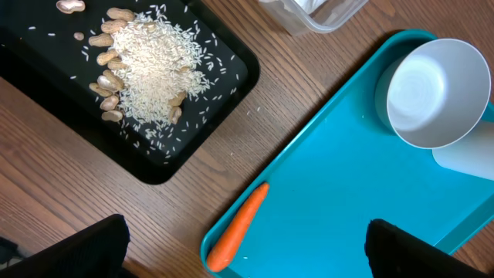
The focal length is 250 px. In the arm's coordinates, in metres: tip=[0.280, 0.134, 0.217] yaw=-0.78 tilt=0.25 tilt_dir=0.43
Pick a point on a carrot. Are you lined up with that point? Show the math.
Carrot: at (221, 254)
Going straight down, the gripper lands at: (230, 127)
Offset right in the image: about -0.012 m
Offset up in the image: about -0.160 m
Image right, in the arm's axes = (cos(yaw), sin(yaw)) = (cos(-0.78), sin(-0.78)) = (0.711, -0.703)
Image up, in the arm's axes = (-sin(yaw), cos(yaw)) = (0.703, 0.711)
Move = offset right * image right + offset up * image up = -0.012 * (0.711, -0.703) + (-0.160) * (0.703, 0.711) = (-0.121, -0.105) m
Target = tip + move = (0.280, 0.134) + (-0.121, -0.105) = (0.159, 0.029) m
Length of the move = sqrt((-0.121)^2 + (-0.105)^2) = 0.160 m
Lined up (within 0.02 m)? 0.160 >= 0.02, so no
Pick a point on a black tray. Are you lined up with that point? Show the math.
Black tray: at (42, 58)
Going straight down, the gripper lands at: (230, 127)
Offset right in the image: about -0.210 m
Offset up in the image: about 0.080 m
Image right, in the arm's axes = (cos(yaw), sin(yaw)) = (cos(-0.78), sin(-0.78)) = (0.711, -0.703)
Image up, in the arm's axes = (-sin(yaw), cos(yaw)) = (0.703, 0.711)
Move = offset right * image right + offset up * image up = -0.210 * (0.711, -0.703) + 0.080 * (0.703, 0.711) = (-0.093, 0.205) m
Target = tip + move = (0.280, 0.134) + (-0.093, 0.205) = (0.187, 0.339) m
Length of the move = sqrt((-0.093)^2 + 0.205^2) = 0.225 m
Lined up (within 0.02 m)? 0.225 >= 0.02, so no
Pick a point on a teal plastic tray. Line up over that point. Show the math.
Teal plastic tray: at (347, 176)
Going straight down, the gripper lands at: (230, 127)
Offset right in the image: about 0.158 m
Offset up in the image: about -0.067 m
Image right, in the arm's axes = (cos(yaw), sin(yaw)) = (cos(-0.78), sin(-0.78)) = (0.711, -0.703)
Image up, in the arm's axes = (-sin(yaw), cos(yaw)) = (0.703, 0.711)
Move = offset right * image right + offset up * image up = 0.158 * (0.711, -0.703) + (-0.067) * (0.703, 0.711) = (0.065, -0.159) m
Target = tip + move = (0.280, 0.134) + (0.065, -0.159) = (0.345, -0.025) m
Length of the move = sqrt(0.065^2 + (-0.159)^2) = 0.172 m
Lined up before moving (within 0.02 m)? 0.172 >= 0.02, so no
